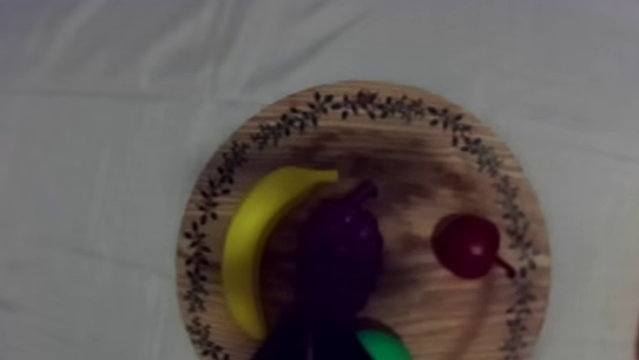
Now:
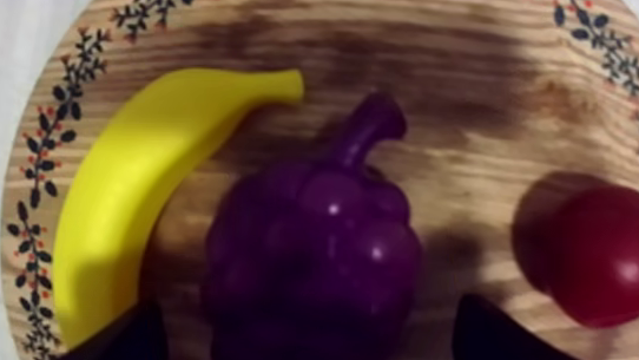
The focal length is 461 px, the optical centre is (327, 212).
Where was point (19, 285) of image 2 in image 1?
[187, 263]
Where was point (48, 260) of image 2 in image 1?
[208, 250]
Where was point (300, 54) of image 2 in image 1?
[337, 161]
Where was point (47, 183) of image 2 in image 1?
[212, 213]
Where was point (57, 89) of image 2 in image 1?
[219, 168]
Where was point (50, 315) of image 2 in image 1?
[204, 279]
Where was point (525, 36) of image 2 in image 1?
[437, 151]
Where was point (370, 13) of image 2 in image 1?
[368, 143]
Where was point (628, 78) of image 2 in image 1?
[490, 167]
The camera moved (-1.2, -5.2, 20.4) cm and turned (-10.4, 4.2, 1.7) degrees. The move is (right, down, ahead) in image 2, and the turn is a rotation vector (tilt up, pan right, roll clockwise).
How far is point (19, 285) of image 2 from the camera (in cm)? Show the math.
In image 1: (187, 263)
Lens distortion: too large to triangulate
Depth ≈ 16.5 cm
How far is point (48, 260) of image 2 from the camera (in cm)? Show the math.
In image 1: (208, 250)
Lens distortion: too large to triangulate
Depth ≈ 16.5 cm
